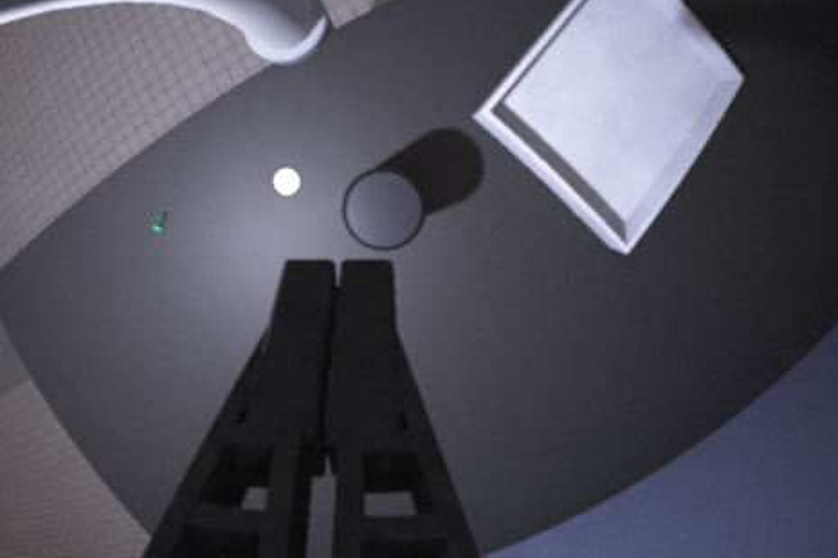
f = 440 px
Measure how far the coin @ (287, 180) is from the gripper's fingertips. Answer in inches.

around 15.1 inches

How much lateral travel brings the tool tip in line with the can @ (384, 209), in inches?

right: 0.6 inches

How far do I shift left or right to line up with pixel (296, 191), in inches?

left: 3.0 inches

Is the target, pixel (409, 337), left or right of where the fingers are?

right

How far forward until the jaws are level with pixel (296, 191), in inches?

around 13.5 inches

